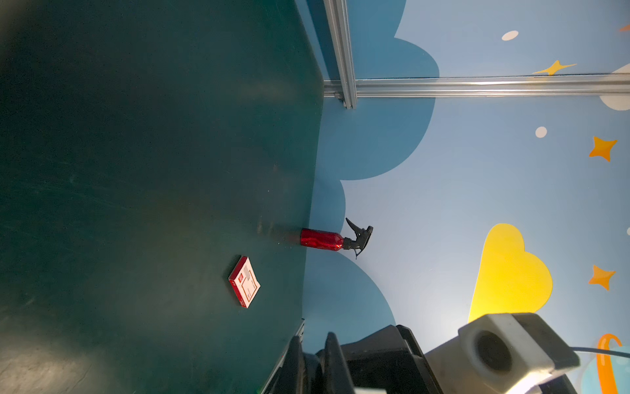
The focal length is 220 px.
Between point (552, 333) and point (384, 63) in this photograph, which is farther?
point (384, 63)

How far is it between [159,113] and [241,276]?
20.6 cm

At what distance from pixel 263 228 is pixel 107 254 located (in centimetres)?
23.5

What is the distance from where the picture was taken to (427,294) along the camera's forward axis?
0.634 m

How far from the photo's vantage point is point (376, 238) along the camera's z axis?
2.149 ft

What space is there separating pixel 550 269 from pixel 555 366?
667 millimetres

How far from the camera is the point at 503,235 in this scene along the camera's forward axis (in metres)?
0.584

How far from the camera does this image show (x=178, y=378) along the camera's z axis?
0.752ft

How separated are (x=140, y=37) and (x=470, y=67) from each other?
0.640 metres

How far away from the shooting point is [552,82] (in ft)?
1.701

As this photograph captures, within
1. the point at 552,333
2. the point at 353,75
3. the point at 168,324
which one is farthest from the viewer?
the point at 353,75

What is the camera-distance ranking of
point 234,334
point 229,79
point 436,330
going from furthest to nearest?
point 436,330, point 234,334, point 229,79

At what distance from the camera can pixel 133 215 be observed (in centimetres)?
16.6

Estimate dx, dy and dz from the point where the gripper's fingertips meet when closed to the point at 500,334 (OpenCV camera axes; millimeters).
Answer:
(108, 13, 30)

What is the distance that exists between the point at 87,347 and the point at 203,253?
0.109 m

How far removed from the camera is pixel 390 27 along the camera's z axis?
434mm

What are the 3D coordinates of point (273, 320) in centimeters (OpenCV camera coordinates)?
(-8.2, 22.3, 48.5)

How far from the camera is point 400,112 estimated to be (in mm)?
621

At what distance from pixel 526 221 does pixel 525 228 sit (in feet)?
0.061

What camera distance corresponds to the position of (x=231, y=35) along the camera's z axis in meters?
0.241

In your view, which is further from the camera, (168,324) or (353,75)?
(353,75)

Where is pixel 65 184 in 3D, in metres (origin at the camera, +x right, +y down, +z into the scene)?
(-0.142, -0.015, 0.127)

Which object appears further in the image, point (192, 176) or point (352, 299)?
point (352, 299)

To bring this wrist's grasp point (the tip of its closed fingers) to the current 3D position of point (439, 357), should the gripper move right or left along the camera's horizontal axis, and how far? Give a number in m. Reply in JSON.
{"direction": "right", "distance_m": 0.100}

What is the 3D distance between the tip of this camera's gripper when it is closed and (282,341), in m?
0.533

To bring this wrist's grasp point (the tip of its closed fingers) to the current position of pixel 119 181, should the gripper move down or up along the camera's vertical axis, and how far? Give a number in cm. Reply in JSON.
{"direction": "up", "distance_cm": 7.1}

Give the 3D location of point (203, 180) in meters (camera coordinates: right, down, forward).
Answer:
(-0.112, -0.031, 0.229)
